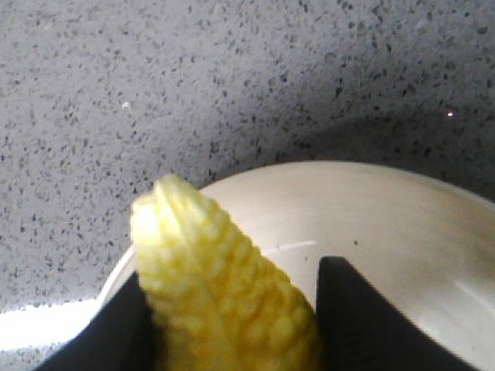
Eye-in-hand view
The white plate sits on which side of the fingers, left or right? right
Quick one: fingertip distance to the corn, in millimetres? 26 mm
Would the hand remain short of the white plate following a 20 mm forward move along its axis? yes
